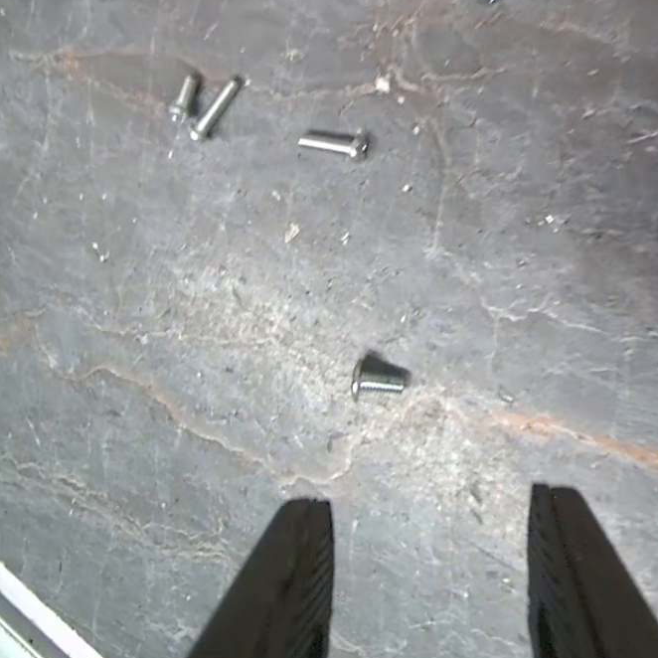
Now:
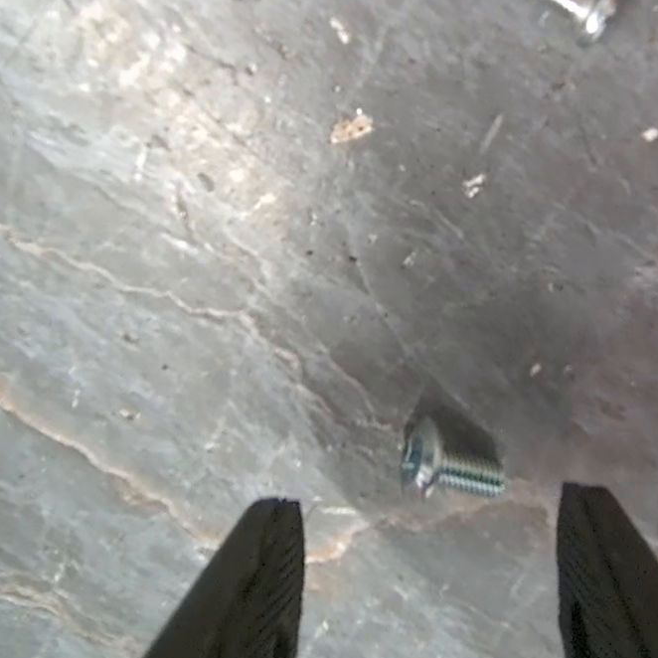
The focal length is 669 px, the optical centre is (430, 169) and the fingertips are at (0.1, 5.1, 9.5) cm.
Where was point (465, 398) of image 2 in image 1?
[378, 347]
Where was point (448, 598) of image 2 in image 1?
[412, 479]
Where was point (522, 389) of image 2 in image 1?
[400, 332]
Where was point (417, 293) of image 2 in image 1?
[339, 299]
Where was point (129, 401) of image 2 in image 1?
[234, 404]
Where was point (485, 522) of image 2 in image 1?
[412, 419]
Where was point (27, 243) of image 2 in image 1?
[182, 335]
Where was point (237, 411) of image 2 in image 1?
[280, 392]
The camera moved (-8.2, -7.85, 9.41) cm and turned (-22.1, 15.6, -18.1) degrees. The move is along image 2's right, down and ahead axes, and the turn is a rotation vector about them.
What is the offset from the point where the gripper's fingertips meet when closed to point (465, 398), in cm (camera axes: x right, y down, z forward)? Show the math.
Match in image 1: (378, 347)
Lens distortion: small
With the camera's turn undone = (378, 347) rotated by (22.1, -15.6, 18.1) degrees = (175, 34)
Parallax in y = 34 − 398 = -364 px
Pixels from centre = 34 − 169 = -135 px
Depth = (focal length × move down − pixels from centre × move ahead) ÷ parallax = (669 × (-7.85) − (-135) × 9.41) ÷ (-364) = (-5251.65 − (-1270.35)) ÷ (-364) = -3981.3 ÷ (-364) = 10.9 cm
Right of the camera ≈ 0.6 cm
Down from the camera ≈ 3.5 cm
From the fingertips = (right, down, depth) − fingertips = (0.6, 3.5, 10.9) − (0.1, 5.1, 9.5) = (0.5, -1.6, 1.4) cm
Between the fingers? no
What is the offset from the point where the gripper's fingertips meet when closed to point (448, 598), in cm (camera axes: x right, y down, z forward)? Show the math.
Match in image 1: (412, 479)
Lens distortion: small
With the camera's turn undone = (412, 479) rotated by (22.1, -15.6, 18.1) degrees = (180, 165)
Parallax in y = 165 − 598 = -433 px
Pixels from centre = 165 − 169 = -4 px
Depth = (focal length × move down − pixels from centre × move ahead) ÷ parallax = (669 × (-7.85) − (-4) × 9.41) ÷ (-433) = (-5251.65 − (-37.64)) ÷ (-433) = -5214.01 ÷ (-433) = 12.0 cm
Right of the camera ≈ 0.3 cm
Down from the camera ≈ 7.2 cm
From the fingertips = (right, down, depth) − fingertips = (0.3, 7.2, 12.0) − (0.1, 5.1, 9.5) = (0.2, 2.1, 2.5) cm
Between the fingers? no
